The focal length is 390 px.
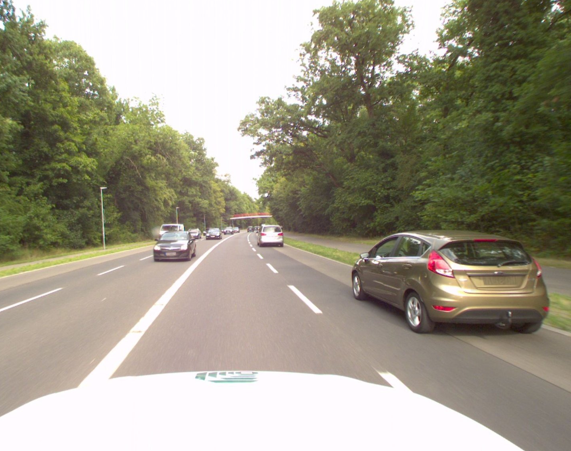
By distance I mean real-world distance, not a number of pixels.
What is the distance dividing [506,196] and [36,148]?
30.9m

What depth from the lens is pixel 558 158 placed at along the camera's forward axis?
680 inches

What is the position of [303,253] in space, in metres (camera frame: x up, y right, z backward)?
(-1.60, 0.83, -22.73)

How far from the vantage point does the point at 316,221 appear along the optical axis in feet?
174

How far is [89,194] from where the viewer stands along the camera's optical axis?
1248 inches

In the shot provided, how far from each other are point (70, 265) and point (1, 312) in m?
10.0

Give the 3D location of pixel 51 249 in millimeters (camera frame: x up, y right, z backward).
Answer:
(-1735, -17278, -26026)

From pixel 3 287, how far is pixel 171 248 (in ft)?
29.1

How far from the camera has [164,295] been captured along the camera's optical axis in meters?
8.50

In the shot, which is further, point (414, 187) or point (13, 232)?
point (414, 187)

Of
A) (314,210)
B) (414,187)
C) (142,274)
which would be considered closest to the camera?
(142,274)

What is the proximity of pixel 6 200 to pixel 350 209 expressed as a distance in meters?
30.4

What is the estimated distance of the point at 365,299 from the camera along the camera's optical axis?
7870mm

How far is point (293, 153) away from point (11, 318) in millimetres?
37930

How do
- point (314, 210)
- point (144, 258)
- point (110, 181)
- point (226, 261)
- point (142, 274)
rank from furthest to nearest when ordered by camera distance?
point (314, 210) → point (110, 181) → point (144, 258) → point (226, 261) → point (142, 274)

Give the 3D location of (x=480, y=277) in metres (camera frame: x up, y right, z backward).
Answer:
(-0.59, 2.19, -4.91)

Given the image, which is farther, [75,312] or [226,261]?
[226,261]

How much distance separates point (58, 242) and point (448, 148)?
28.7 m

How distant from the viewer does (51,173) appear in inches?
1078

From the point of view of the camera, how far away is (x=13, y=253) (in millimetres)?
20517

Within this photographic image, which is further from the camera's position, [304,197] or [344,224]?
[304,197]

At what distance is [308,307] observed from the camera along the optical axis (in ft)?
24.7

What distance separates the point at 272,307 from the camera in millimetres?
7401
